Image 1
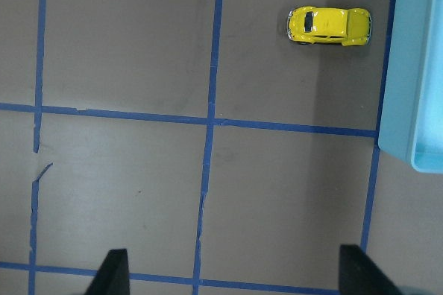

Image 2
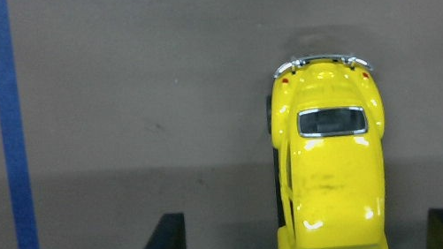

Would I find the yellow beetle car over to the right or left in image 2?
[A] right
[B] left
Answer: [A] right
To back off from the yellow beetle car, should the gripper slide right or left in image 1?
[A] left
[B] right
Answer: [A] left
